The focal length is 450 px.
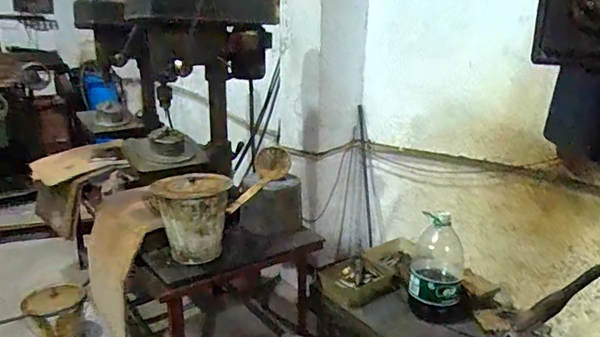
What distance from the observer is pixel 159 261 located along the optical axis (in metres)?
1.540

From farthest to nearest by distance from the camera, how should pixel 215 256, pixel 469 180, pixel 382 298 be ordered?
1. pixel 469 180
2. pixel 382 298
3. pixel 215 256

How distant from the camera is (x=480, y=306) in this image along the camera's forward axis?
5.190ft

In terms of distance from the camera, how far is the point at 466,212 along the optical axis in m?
1.836

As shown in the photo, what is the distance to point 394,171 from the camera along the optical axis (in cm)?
215.3

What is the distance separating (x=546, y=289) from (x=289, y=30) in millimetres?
1526

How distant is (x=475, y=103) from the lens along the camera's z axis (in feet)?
6.422

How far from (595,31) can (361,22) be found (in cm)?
187.8

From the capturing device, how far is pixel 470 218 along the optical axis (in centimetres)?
182.6

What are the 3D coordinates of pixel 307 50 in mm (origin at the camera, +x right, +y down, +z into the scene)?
(34, -565, 2164)

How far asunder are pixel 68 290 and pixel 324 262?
3.975 ft

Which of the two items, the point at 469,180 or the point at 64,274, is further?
the point at 64,274

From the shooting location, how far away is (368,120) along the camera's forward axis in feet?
7.450

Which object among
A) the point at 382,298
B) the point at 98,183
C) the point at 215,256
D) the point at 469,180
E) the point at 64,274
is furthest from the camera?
the point at 64,274

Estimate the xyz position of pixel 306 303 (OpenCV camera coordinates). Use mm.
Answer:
(26, 530, 1783)

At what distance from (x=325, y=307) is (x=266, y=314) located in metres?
0.636

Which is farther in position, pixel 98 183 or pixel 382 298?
pixel 98 183

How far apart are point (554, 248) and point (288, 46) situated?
1.436m

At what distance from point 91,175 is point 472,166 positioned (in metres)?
1.695

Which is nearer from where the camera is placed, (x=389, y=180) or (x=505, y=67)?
(x=505, y=67)

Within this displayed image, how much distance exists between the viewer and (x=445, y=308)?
1519mm

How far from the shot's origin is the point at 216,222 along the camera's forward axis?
1438mm

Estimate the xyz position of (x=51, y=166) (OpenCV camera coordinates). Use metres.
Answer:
(-1.212, -0.008, 2.202)
